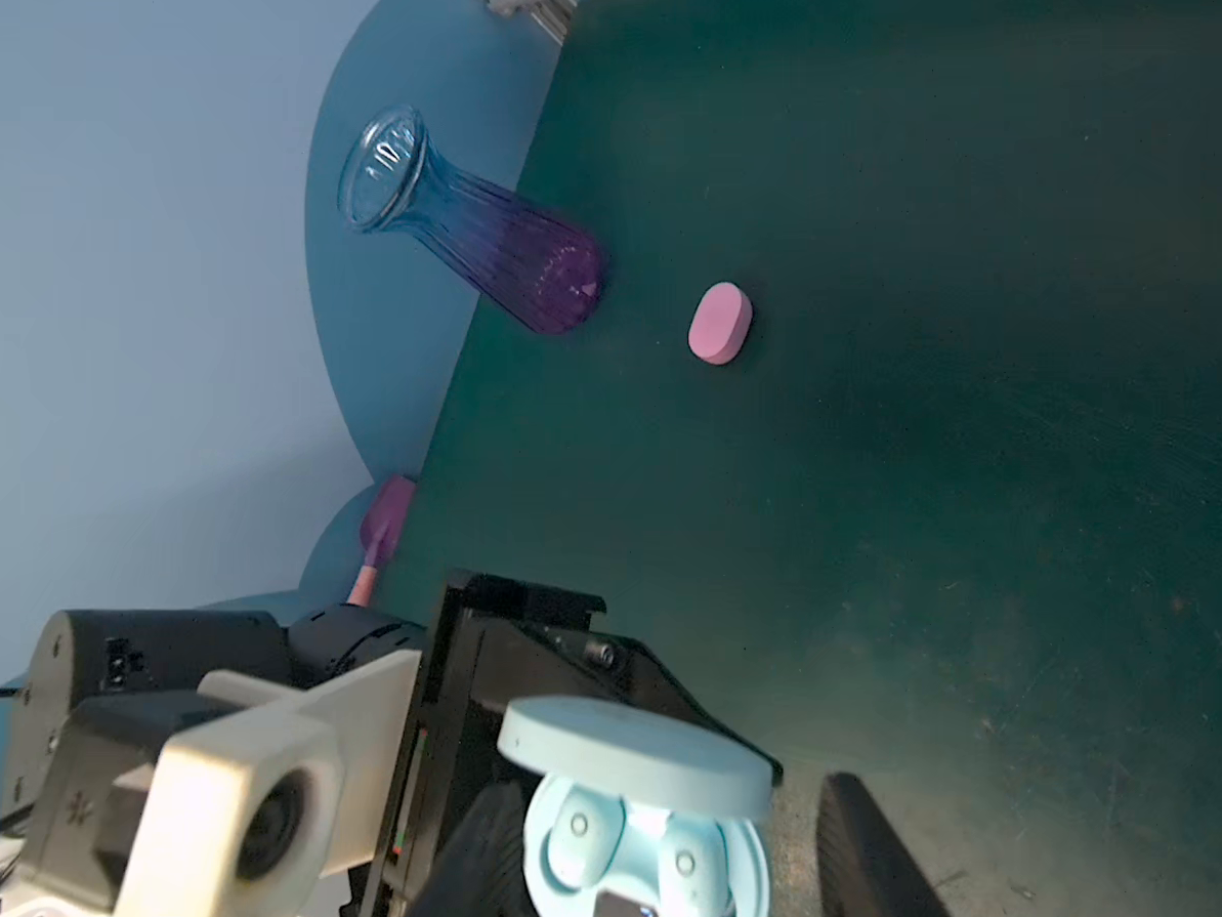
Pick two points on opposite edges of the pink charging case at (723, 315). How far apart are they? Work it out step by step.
True span ~ 6.0 cm
Edges: (706, 361), (735, 286)
Apparent span = sqrt((735 - 706)**2 + (361 - 286)**2) = 80 px
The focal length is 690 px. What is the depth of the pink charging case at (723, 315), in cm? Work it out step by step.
Distance = focal length * true span / apparent span = 690 * 6.0 / 80 = 51.8 cm
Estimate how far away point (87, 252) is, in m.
0.554
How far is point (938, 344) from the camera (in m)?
0.464
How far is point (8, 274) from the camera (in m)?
0.523
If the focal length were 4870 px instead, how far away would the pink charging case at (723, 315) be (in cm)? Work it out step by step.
Distance = focal length * true span / apparent span = 4870 * 6.0 / 80 = 365.2 cm
